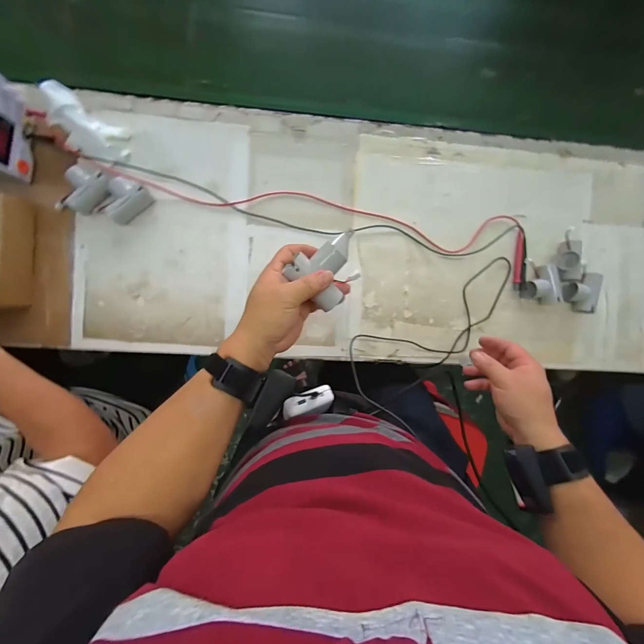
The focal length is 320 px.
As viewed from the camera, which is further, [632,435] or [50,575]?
[632,435]

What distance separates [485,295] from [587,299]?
0.189 m

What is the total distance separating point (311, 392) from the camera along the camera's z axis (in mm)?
439

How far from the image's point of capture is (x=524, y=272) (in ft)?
1.995

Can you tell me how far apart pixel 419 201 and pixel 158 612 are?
639 mm

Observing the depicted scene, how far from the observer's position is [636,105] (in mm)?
661

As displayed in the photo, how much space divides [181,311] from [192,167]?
10.16 inches

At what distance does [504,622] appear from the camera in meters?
0.166

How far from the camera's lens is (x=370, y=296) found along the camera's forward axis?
591 millimetres

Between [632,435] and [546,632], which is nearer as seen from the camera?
[546,632]

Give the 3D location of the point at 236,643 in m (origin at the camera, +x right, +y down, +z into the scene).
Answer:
(-0.040, 0.151, 0.149)

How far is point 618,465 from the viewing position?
2.783 ft

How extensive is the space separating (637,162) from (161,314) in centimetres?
97.4

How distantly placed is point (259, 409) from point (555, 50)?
3.208ft

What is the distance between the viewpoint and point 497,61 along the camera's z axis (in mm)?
619

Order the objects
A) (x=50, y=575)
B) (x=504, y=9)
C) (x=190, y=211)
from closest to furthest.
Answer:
1. (x=50, y=575)
2. (x=190, y=211)
3. (x=504, y=9)

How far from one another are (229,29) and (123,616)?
2.657ft

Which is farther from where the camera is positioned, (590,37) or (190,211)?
(590,37)

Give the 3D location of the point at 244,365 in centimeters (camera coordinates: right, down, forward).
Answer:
(-8.6, 4.9, 35.4)

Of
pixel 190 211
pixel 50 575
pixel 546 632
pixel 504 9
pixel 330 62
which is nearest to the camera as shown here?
pixel 546 632

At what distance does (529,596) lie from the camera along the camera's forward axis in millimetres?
180

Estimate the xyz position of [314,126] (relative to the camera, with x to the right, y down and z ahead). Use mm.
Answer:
(-14, -361, 586)

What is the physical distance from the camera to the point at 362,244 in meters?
0.590
